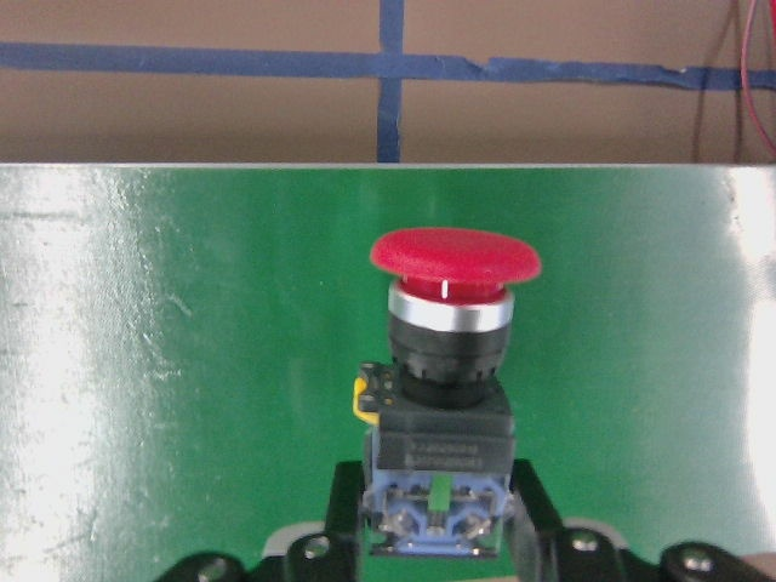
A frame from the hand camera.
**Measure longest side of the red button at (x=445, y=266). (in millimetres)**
About 41 mm

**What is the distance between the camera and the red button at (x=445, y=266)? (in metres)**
About 0.134 m

